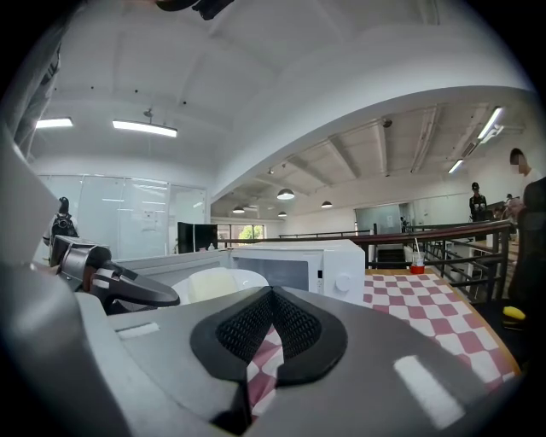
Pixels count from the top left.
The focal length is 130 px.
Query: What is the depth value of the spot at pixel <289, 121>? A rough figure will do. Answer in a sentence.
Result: The camera is separated from the spot at pixel <289, 121> by 59 in.
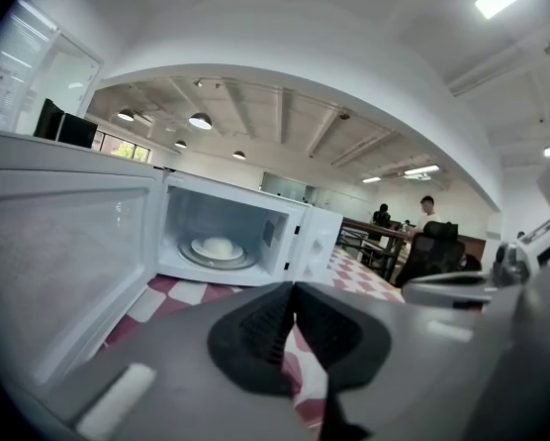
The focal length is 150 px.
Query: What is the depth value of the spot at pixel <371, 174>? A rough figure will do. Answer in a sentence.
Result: The camera is separated from the spot at pixel <371, 174> by 191 in.
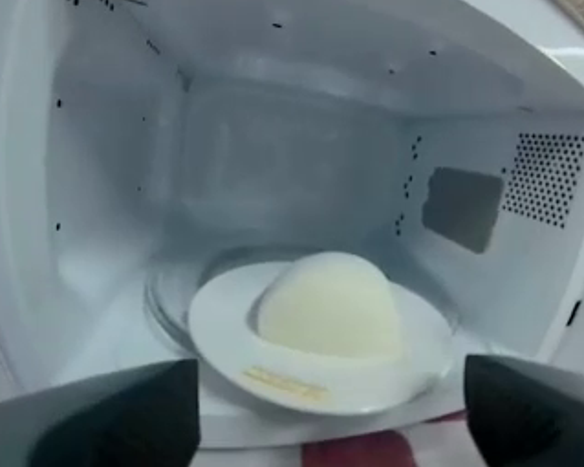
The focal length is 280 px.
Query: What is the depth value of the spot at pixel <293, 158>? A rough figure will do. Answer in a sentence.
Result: The camera is separated from the spot at pixel <293, 158> by 14 in.
